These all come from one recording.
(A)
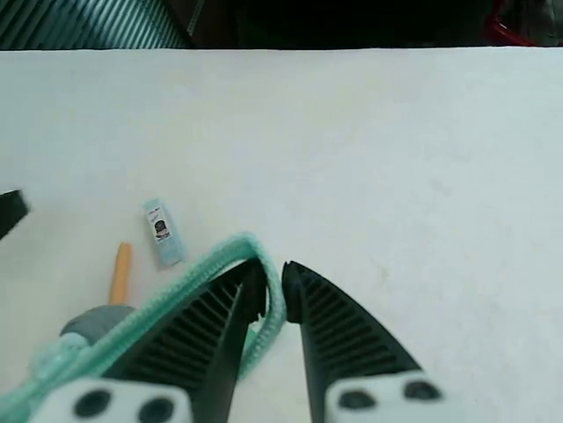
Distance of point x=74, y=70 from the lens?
418 mm

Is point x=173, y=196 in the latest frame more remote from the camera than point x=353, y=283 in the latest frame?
yes

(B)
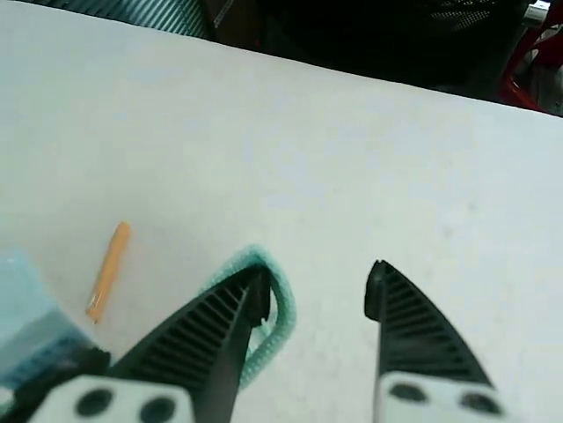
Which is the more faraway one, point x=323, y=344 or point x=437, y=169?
point x=437, y=169

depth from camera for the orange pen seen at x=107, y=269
326 mm

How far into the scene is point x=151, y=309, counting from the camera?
316 mm

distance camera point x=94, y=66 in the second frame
429 mm

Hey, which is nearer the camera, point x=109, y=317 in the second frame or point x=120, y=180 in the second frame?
point x=109, y=317 in the second frame

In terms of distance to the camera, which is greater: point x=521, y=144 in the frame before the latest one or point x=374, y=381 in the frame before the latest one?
point x=521, y=144 in the frame before the latest one

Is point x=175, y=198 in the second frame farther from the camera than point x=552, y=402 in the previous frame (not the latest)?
yes

